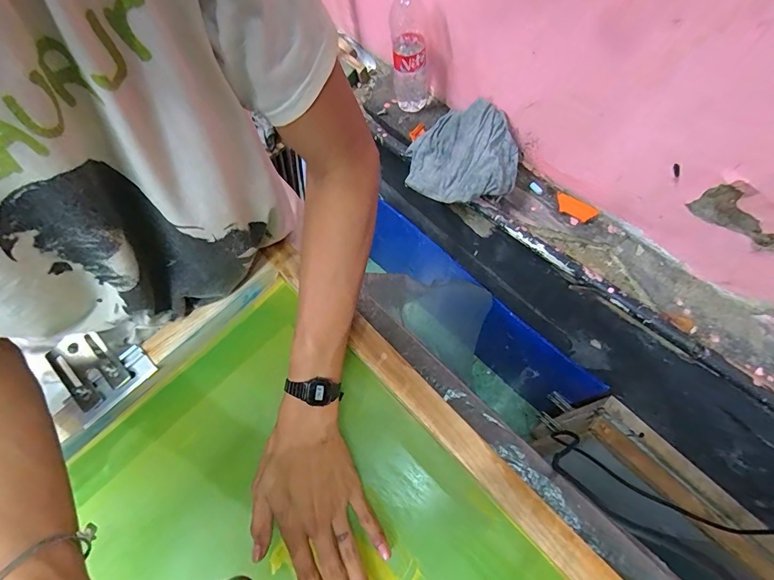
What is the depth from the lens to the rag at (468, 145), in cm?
70.8
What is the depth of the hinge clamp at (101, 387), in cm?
39.4
